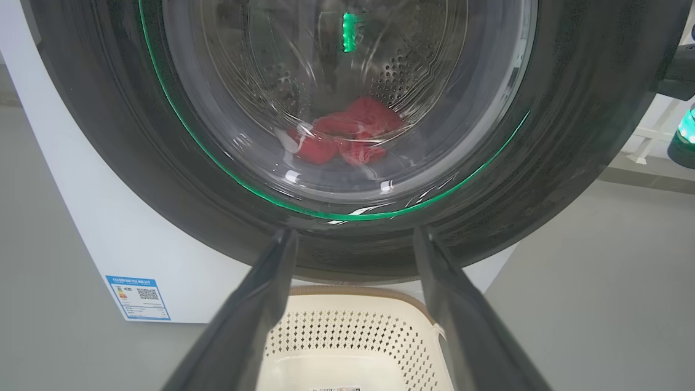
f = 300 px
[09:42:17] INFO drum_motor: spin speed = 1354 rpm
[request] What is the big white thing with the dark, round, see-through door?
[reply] It's a front-loading washing machine.
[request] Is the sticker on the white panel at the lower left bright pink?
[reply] No, that sticker is blue and white.
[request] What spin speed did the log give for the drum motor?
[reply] 1354 rpm
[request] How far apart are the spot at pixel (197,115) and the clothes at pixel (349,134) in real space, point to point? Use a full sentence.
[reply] As the crow flies, the spot at pixel (197,115) to the clothes at pixel (349,134) is 18.0 cm.
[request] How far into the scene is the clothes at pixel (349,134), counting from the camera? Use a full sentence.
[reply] The image puts the clothes at pixel (349,134) at a depth of 40.0 cm.
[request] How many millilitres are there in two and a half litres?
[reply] There are 2,500 millilitres in two and a half litres.
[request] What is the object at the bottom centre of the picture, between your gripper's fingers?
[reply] It's a cream-coloured plastic basket with small holes in it.
